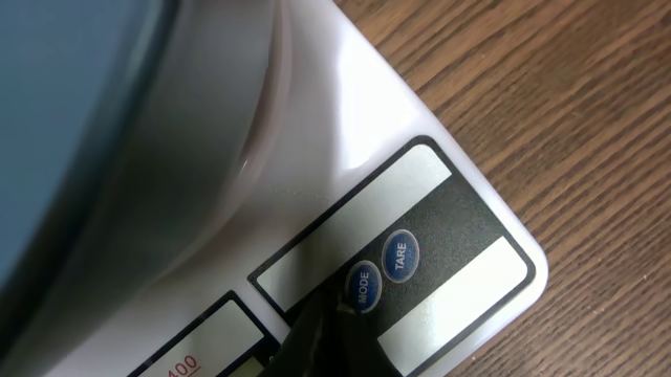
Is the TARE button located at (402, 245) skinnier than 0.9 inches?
Yes.
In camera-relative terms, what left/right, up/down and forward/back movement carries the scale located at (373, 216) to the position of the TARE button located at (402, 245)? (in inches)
Right: 0.3 inches, down: 0.3 inches and back: 0.0 inches.
